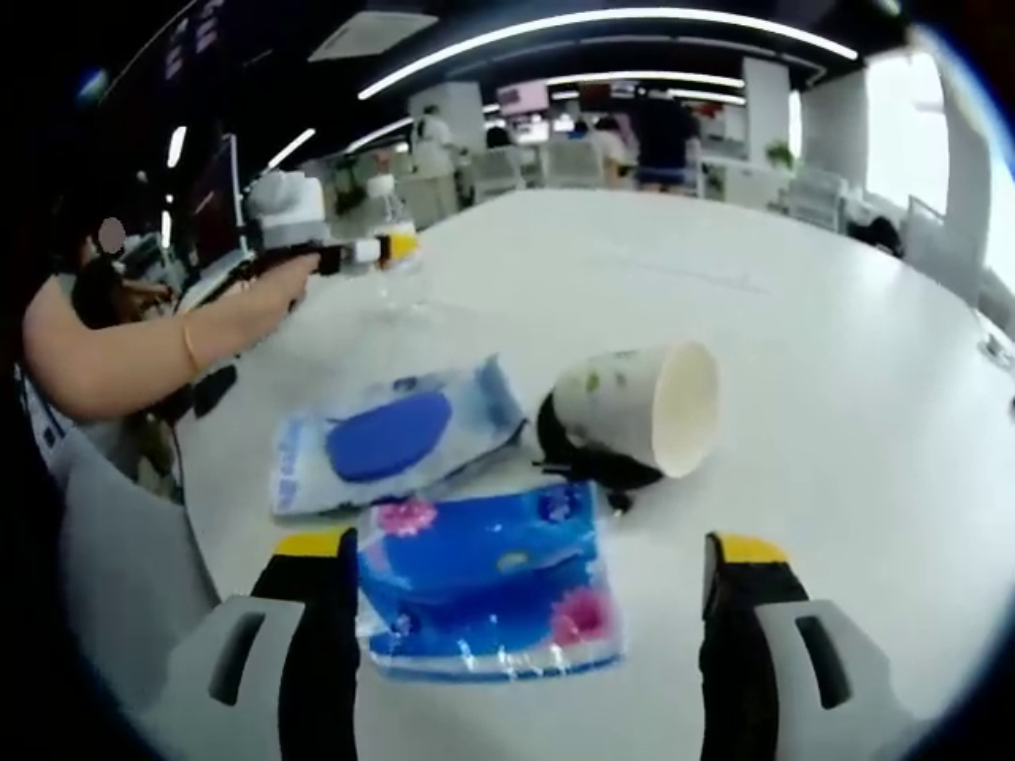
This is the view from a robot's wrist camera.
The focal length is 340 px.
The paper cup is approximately five centimetres in width.
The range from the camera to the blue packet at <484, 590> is thirteen centimetres.
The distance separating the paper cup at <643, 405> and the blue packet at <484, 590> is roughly eleven centimetres.
